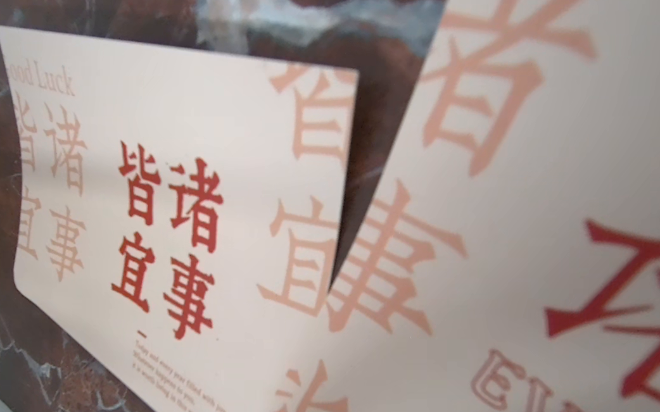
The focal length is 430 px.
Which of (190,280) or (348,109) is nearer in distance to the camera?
(348,109)

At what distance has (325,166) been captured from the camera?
0.086 m

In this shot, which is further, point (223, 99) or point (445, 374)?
point (223, 99)

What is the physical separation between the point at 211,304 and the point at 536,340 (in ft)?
0.248

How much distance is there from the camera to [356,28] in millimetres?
86

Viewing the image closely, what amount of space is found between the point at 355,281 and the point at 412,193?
2.0 cm

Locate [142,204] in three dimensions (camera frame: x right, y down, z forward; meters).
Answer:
(-0.055, 0.000, 0.122)

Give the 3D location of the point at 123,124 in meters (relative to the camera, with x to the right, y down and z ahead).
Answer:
(-0.058, -0.021, 0.119)

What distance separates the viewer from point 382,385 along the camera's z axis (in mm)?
80

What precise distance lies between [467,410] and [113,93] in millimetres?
114

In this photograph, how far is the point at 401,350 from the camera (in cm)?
7.8

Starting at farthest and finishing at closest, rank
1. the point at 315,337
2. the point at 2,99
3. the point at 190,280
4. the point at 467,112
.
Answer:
the point at 2,99 > the point at 190,280 > the point at 315,337 > the point at 467,112

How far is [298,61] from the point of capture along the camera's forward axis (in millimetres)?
93

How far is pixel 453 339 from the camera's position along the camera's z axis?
7.3cm

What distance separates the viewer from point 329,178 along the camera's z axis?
0.282 feet

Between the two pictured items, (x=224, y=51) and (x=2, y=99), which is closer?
(x=224, y=51)

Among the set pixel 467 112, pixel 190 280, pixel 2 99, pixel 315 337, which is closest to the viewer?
pixel 467 112

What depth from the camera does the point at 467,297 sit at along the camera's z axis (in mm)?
71

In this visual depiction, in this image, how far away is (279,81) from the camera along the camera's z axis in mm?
88

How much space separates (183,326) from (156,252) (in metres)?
0.022

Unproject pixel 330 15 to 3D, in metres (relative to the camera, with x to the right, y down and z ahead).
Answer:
(0.000, -0.033, 0.089)

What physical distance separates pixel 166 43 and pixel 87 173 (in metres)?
0.051

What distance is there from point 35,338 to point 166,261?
0.103 m
